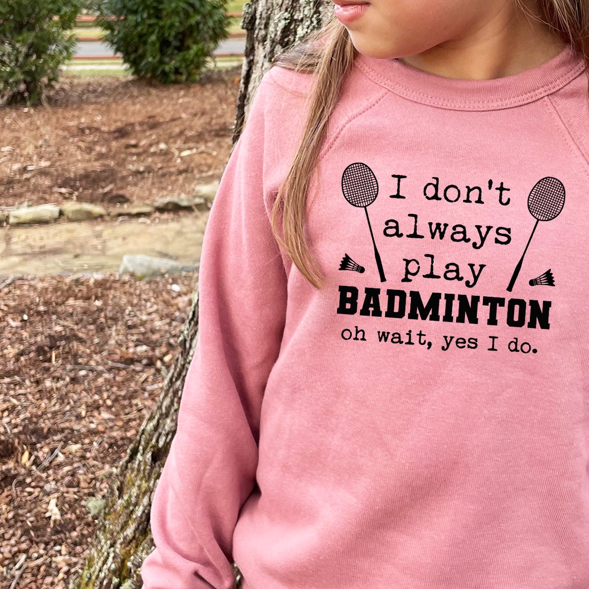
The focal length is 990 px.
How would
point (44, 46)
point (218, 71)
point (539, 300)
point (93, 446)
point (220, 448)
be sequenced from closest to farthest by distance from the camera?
1. point (539, 300)
2. point (220, 448)
3. point (93, 446)
4. point (44, 46)
5. point (218, 71)

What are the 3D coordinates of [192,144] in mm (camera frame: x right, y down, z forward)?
(-844, -1248, 8215)

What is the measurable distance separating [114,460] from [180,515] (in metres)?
1.92

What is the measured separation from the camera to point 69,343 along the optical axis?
4.12 metres

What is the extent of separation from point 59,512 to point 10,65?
26.0 feet

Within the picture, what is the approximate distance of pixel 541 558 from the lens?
1.27 meters

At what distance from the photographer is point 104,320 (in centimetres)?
437

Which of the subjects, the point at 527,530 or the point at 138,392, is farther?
the point at 138,392

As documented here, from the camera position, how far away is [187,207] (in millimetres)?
6646

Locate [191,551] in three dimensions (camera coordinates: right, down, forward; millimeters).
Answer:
(-148, 371, 1465)

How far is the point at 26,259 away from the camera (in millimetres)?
5607

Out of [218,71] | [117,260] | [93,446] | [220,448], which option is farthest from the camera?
[218,71]

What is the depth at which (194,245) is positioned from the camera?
5831 millimetres

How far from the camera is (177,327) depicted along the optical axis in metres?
4.30

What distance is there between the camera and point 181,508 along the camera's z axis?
1.46m

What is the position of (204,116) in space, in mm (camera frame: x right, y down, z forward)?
(-851, -1682, 9306)

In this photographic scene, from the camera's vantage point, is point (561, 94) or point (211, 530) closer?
point (561, 94)

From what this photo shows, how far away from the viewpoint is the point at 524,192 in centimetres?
121

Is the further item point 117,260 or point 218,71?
point 218,71

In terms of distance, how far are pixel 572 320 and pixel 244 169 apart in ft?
1.58

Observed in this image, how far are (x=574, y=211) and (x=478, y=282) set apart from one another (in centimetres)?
15

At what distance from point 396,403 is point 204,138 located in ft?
24.0

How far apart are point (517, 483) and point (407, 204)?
38 cm
